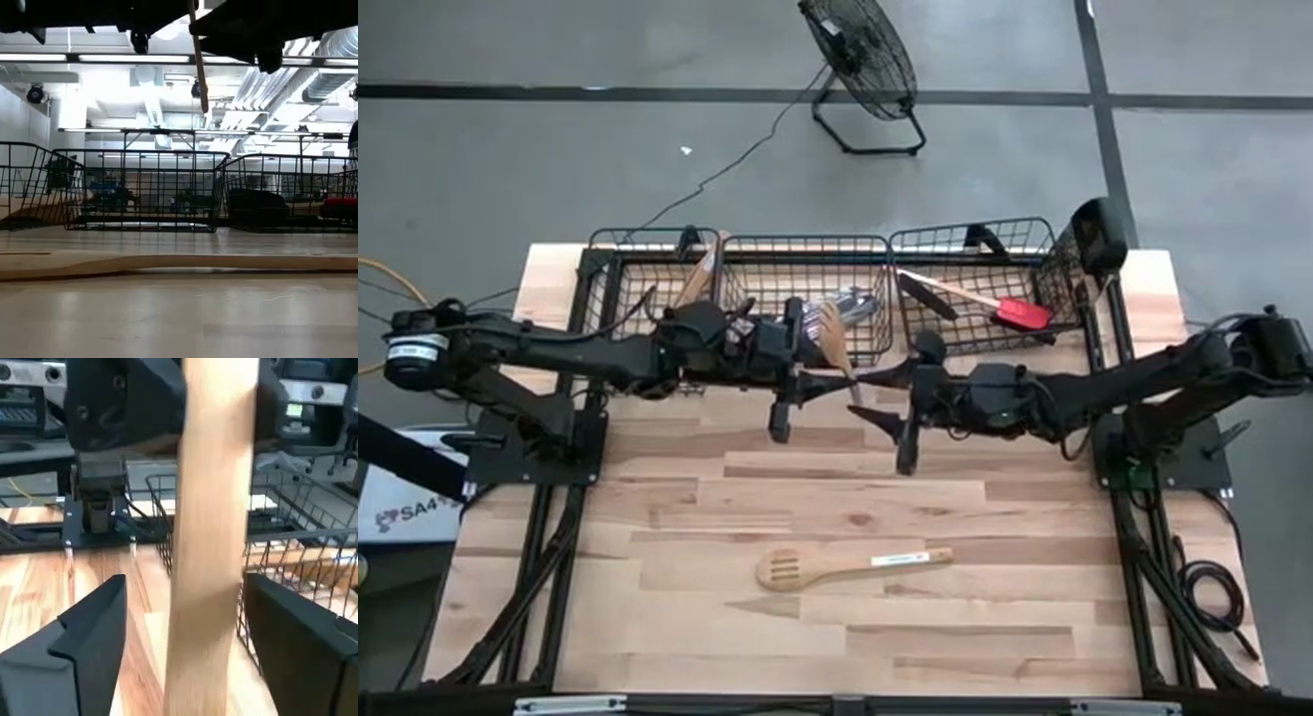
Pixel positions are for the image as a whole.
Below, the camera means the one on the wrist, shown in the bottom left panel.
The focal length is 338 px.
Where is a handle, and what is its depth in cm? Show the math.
Location: (212, 539)
Opposite edges: (174, 526), (245, 530)
Size in pixels = √((245 - 174)² + (530 - 526)²) = 71 px
Real size ≈ 2.1 cm
Distance = focal length × real size / size in pixels = 338 × 2.1 / 71 = 10.0 cm
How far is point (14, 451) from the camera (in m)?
0.839
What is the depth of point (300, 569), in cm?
50.5
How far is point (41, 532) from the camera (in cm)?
59.1
